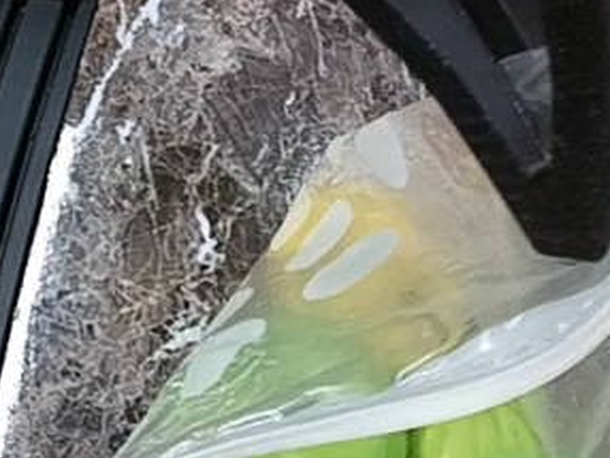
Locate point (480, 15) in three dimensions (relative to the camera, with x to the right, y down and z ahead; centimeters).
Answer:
(3.2, -3.7, 12.4)

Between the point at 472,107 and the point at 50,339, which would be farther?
the point at 50,339

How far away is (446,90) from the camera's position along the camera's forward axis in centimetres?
11.5

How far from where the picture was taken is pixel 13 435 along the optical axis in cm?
30.6

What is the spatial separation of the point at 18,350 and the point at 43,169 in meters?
0.09

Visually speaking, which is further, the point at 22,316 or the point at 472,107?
the point at 22,316

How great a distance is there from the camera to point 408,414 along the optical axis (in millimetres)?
100

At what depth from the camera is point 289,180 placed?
36.2 centimetres

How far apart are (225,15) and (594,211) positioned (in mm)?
314

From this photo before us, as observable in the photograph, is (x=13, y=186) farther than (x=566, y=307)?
Yes

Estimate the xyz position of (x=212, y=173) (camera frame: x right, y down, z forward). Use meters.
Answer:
(-0.046, -0.027, 0.357)

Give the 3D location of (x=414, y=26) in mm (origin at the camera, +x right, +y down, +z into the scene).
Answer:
(18, -31, 110)

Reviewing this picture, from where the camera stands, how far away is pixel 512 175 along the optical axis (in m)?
0.11

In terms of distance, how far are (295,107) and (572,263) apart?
27.3 centimetres

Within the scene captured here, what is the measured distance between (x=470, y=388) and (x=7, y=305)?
0.28 m

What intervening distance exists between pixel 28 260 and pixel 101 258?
1.41 inches

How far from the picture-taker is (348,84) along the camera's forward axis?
15.08 inches

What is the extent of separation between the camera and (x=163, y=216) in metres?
0.35

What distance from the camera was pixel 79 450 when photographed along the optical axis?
30.9 cm

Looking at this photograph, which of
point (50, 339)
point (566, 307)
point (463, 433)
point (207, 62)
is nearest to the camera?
point (566, 307)

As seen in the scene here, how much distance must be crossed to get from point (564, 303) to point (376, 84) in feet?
0.96

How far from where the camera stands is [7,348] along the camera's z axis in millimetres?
319

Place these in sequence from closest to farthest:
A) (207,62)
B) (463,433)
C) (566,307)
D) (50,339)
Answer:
(566,307)
(463,433)
(50,339)
(207,62)
